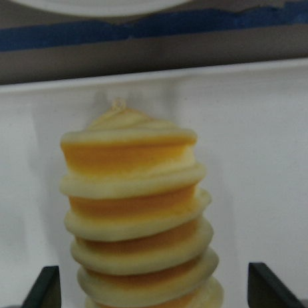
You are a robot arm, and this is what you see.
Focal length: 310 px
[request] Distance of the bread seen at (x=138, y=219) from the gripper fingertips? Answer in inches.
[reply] 2.2 in
